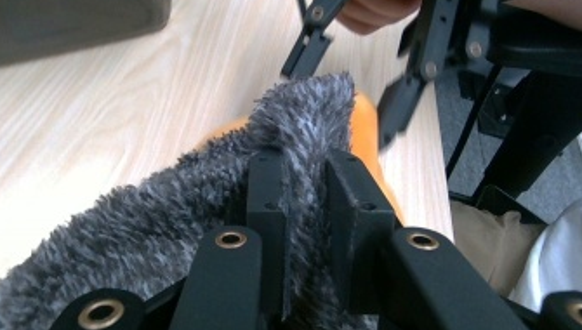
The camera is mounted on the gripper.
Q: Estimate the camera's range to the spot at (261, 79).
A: 313 mm
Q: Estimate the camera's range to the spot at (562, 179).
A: 1305 mm
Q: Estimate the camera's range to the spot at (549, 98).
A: 436 mm
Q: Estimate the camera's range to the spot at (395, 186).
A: 276 mm
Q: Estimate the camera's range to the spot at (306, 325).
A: 93 mm
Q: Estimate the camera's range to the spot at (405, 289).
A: 66 mm
